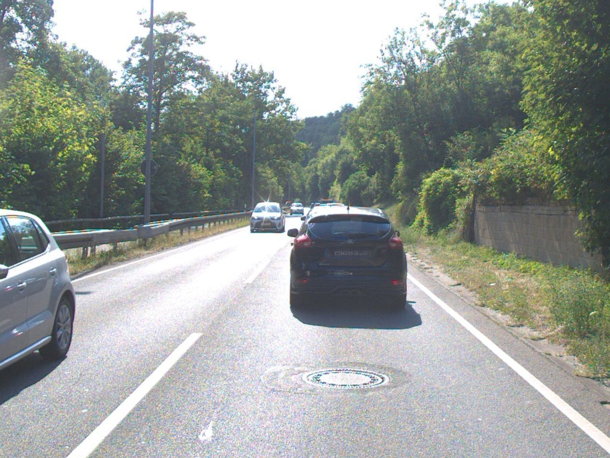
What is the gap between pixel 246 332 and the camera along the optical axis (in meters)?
9.36

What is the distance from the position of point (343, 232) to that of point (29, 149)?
54.7ft

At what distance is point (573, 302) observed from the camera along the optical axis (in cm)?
905

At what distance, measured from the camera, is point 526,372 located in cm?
714

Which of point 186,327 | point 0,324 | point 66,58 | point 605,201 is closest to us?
point 0,324

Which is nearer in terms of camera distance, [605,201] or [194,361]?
[194,361]

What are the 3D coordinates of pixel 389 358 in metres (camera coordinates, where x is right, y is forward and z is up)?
(0.85, 7.80, -1.24)

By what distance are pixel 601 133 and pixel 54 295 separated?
27.4 feet

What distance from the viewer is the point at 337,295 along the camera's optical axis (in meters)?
11.3

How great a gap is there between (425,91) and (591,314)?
136ft

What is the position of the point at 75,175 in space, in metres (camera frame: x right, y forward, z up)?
(-8.14, 27.91, 1.80)

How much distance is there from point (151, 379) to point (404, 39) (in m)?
47.2

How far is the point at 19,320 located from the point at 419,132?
45.3 m

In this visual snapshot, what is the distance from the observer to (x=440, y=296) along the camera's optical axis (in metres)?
12.9

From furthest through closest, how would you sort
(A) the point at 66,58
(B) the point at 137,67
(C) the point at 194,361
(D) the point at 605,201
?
(B) the point at 137,67 > (A) the point at 66,58 > (D) the point at 605,201 > (C) the point at 194,361

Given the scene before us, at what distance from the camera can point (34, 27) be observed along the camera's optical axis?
36.4 meters

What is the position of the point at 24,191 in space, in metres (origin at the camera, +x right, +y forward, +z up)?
(-8.41, 23.75, 1.09)

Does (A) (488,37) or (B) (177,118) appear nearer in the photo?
(A) (488,37)

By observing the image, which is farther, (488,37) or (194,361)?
(488,37)

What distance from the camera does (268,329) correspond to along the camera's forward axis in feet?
31.3

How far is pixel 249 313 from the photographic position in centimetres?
1094

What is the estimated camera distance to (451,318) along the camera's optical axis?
34.7 feet

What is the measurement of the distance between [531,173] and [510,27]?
12.8ft
